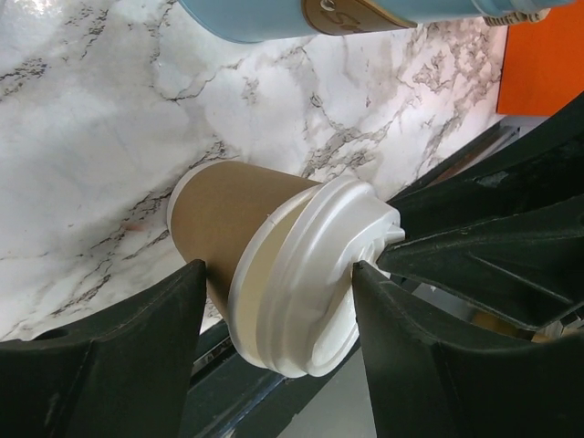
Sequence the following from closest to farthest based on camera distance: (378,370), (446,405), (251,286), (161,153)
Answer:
(446,405) → (378,370) → (251,286) → (161,153)

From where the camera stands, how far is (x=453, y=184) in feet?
0.55

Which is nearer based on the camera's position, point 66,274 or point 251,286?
point 251,286

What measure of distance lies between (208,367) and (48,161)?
17.4cm

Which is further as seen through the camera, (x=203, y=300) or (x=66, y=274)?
(x=66, y=274)

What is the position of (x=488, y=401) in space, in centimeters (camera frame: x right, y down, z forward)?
(2.9, 2.6, 5.2)

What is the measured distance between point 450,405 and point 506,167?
13.2cm

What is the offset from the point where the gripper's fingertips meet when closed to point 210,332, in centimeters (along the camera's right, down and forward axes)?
(-5.3, 5.8, 10.2)

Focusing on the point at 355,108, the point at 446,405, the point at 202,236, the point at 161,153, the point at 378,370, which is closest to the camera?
the point at 446,405

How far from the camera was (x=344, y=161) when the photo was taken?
30.8 cm

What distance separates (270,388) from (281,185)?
0.23 metres

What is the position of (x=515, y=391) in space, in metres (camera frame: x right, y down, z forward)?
(0.029, 0.022, 0.046)

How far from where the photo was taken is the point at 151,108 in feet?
0.59

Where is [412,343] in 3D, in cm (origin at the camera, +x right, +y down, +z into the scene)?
(2.5, 2.5, 7.5)

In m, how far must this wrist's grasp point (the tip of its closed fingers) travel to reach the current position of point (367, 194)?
0.05

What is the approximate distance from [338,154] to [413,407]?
0.802ft

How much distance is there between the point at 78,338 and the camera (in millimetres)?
70

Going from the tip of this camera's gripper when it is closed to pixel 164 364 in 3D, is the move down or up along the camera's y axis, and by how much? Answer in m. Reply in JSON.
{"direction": "down", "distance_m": 0.021}

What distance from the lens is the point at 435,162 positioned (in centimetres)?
44.6

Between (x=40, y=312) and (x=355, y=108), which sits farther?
(x=355, y=108)

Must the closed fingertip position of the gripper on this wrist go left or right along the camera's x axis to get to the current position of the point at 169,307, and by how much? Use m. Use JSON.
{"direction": "left", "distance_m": 0.030}

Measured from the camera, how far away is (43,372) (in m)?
0.05

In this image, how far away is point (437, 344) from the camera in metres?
0.06

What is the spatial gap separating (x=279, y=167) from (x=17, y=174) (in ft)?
0.50

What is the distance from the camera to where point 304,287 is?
12.8cm

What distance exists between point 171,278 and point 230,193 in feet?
0.17

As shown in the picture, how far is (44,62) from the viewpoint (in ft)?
0.47
